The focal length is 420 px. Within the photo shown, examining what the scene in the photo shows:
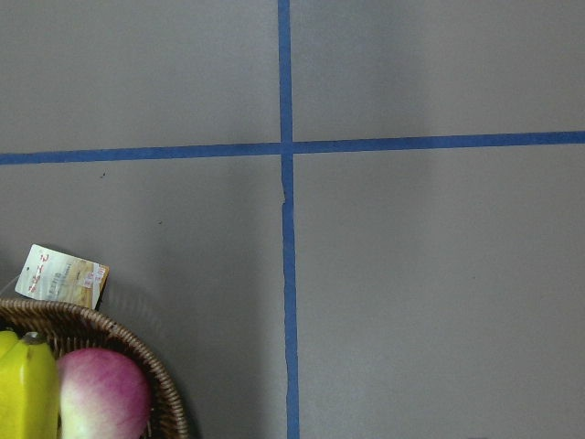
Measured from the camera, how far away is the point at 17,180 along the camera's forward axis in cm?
37.0

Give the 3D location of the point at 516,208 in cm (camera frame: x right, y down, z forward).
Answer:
(18.3, -0.8, 34.6)

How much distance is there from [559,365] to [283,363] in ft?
0.74

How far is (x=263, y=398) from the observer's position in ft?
1.16

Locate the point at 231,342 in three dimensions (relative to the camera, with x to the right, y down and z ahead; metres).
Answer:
(-0.052, 0.105, 0.356)

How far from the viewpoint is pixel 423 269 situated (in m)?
0.35

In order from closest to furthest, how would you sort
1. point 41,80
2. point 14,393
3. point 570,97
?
point 14,393 < point 570,97 < point 41,80

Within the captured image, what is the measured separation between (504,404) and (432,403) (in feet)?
0.19

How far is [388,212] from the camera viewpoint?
1.153ft

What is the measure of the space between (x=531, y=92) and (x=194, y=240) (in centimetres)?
30.6

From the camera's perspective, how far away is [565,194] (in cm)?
34.4

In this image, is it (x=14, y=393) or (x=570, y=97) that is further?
(x=570, y=97)

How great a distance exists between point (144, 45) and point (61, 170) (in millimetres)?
131

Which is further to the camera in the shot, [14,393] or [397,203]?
[397,203]

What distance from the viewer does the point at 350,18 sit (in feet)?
1.17

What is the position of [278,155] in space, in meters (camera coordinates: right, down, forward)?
(-0.013, -0.053, 0.358)

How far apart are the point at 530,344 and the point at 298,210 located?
21.8cm

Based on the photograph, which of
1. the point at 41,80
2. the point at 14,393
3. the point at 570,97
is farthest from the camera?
the point at 41,80

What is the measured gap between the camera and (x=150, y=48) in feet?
1.20

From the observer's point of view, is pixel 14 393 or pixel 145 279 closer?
pixel 14 393

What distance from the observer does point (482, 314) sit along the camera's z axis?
0.35 meters

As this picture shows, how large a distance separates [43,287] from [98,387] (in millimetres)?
117

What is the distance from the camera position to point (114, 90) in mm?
367
